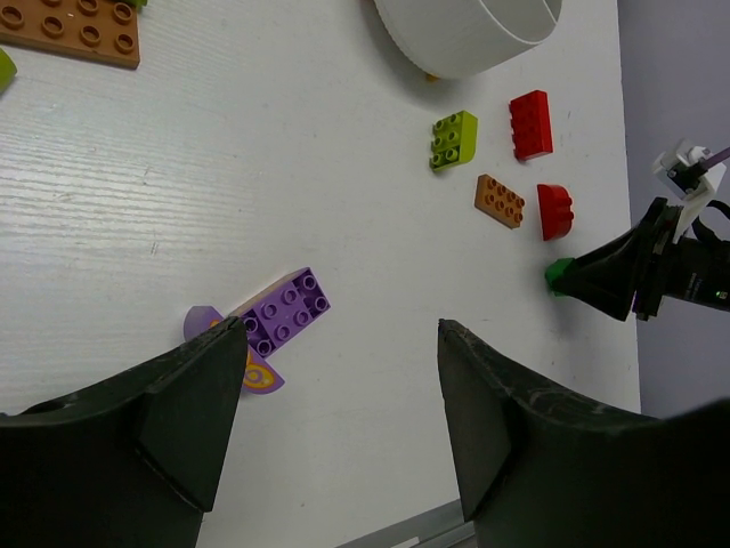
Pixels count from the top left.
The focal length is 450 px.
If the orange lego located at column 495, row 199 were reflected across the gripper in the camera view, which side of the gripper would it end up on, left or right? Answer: Left
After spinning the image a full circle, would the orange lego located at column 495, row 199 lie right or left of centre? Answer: Right
